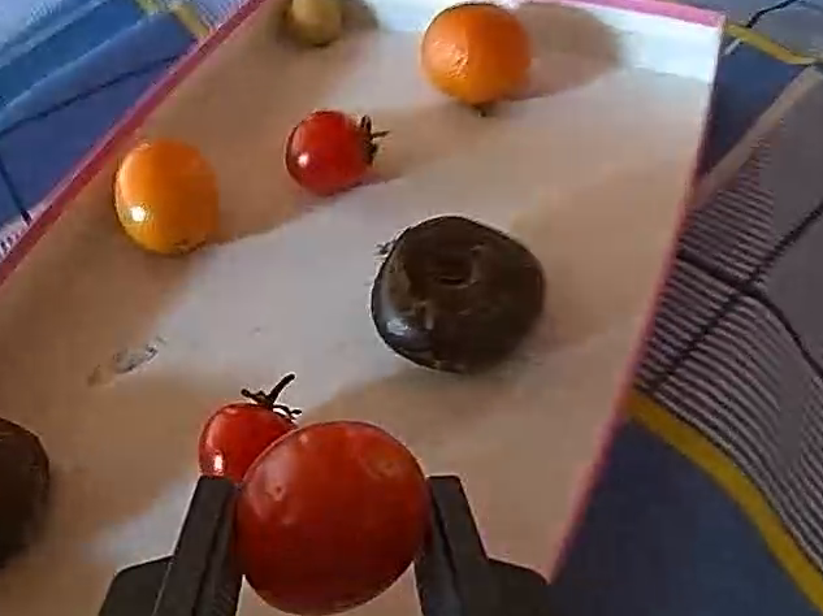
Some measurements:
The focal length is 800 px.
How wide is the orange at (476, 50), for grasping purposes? Approximately 3.8 cm
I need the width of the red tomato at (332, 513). Approximately 2.7 cm
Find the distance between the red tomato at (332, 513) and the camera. Approximately 10.3 cm
